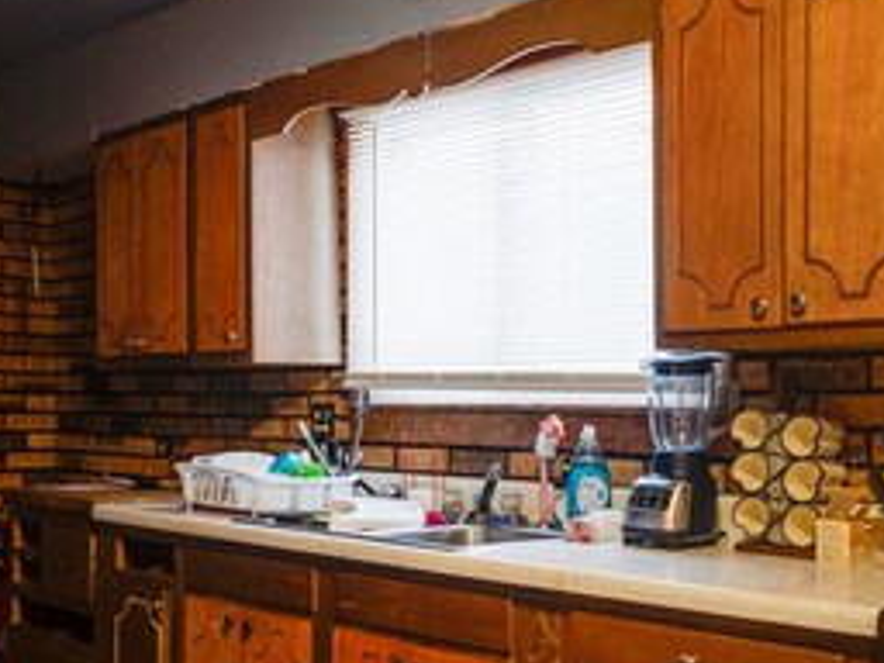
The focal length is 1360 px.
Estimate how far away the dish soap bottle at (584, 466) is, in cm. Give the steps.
Edges: (584, 424), (589, 516)
Actual size ≈ 20.7 cm
Size in the image = √((589 - 584)² + (516 - 424)²) = 92 px
Distance from the camera = focal length × actual size / size in the image = 1360 × 20.7 / 92 = 306.0 cm
